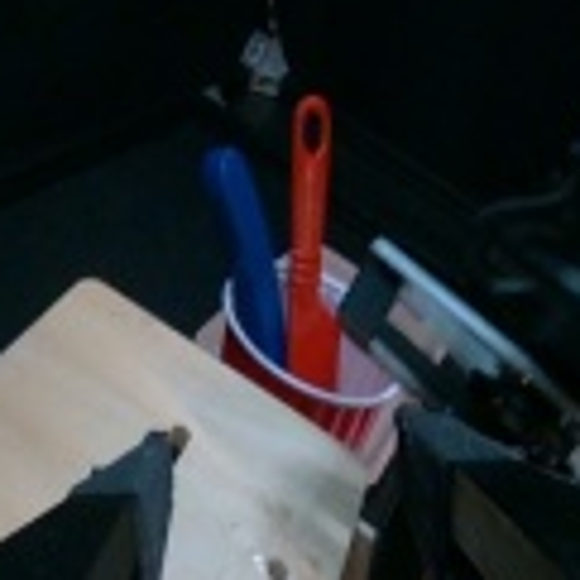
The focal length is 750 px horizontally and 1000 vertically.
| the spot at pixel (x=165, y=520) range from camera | 14.3 cm |
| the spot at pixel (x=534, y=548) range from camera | 8.9 cm |
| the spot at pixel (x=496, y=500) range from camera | 10.3 cm |
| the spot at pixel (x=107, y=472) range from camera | 12.2 cm |
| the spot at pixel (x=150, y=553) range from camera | 12.7 cm |
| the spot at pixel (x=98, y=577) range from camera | 9.4 cm |
